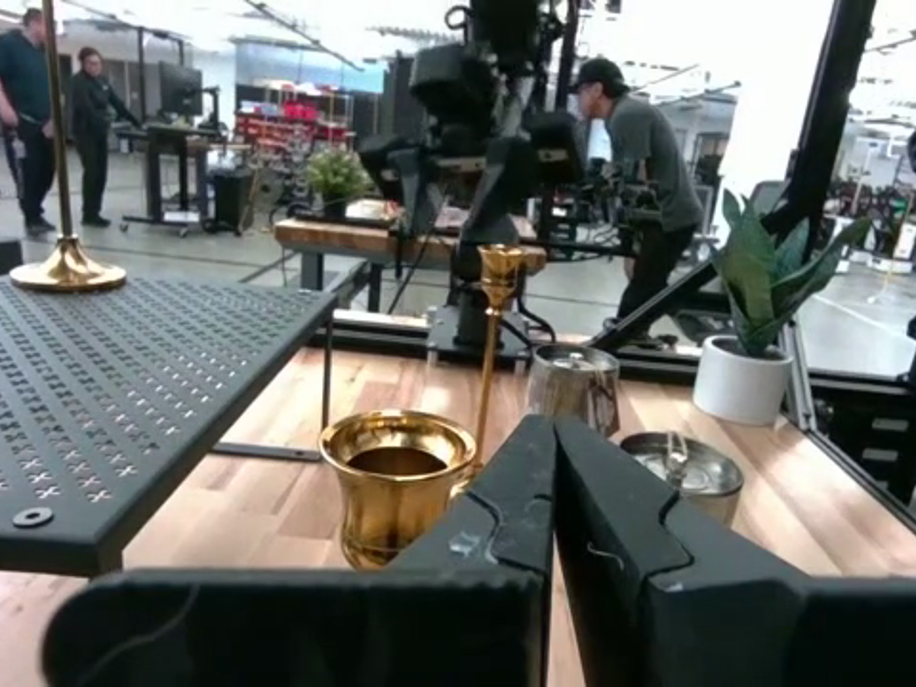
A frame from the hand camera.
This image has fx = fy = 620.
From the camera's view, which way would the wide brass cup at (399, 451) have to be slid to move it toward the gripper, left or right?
Right
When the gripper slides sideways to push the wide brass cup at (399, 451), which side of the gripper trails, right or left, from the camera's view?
Right
